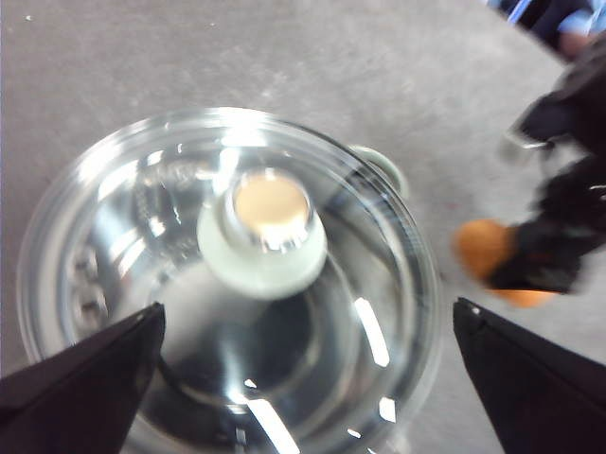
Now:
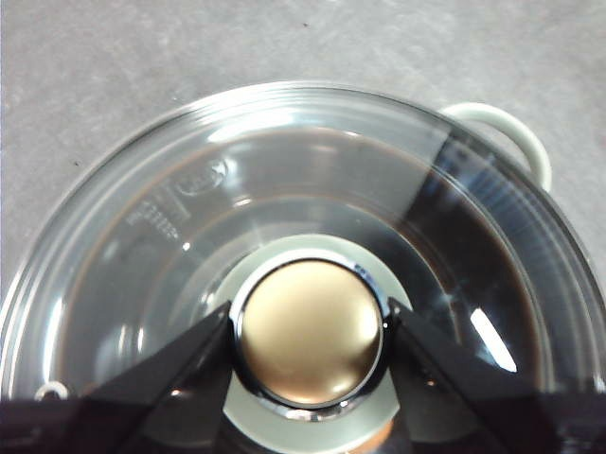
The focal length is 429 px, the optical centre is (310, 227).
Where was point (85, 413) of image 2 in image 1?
on the gripper
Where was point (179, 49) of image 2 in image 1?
[147, 110]
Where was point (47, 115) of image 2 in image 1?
[27, 144]
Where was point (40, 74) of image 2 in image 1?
[24, 113]
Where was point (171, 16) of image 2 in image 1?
[143, 88]
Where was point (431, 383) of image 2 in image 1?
on the gripper
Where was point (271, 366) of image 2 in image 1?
[249, 226]
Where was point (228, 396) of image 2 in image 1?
[214, 262]
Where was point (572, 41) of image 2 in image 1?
[428, 141]
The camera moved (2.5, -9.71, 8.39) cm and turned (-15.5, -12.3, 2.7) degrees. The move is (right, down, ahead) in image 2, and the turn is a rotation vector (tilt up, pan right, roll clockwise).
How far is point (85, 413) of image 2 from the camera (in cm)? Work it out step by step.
Same point in image 1: it moves with the camera, so can't triangulate
Depth ≈ 7.4 cm
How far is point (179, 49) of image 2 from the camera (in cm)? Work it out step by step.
Same point in image 1: (147, 110)
Lens distortion: small
Corrected for the turn = (147, 110) rotated by (15.5, 12.3, -2.7) degrees = (226, -10)
Parallax in y = -10 − 49 = -59 px
Pixels from centre = -10 − 227 = -237 px
Depth = (focal length × move down − pixels from centre × move ahead) / parallax = (429 × (-9.71) − (-237) × 8.39) / (-59) = (-4165.59 − (-1988.43)) / (-59) = -2177.16 / (-59) = 36.9 cm
